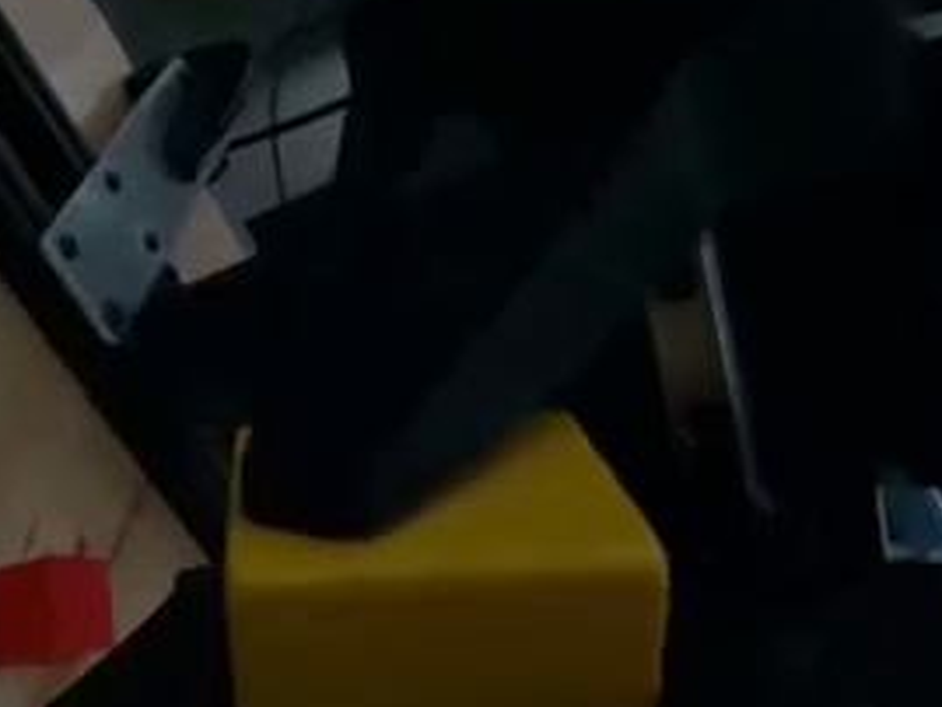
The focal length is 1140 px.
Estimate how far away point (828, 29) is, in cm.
11.3
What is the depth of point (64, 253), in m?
0.416
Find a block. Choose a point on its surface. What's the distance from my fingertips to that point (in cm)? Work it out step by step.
Where the fingertips would meet: pixel (421, 618), depth ≈ 11.0 cm
Block: pixel (453, 642), depth ≈ 7.7 cm
Forward = object depth - fingertip depth = 7.7 - 11.0 = -3.3 cm
Right of the fingertips ≈ -0.1 cm
Down from the fingertips ≈ -0.4 cm
Straight-line distance = √(forward² + right² + down²) = √((-3.3)² + (-0.1)² + (-0.4)²) = 3.3 cm
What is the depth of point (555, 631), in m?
0.077
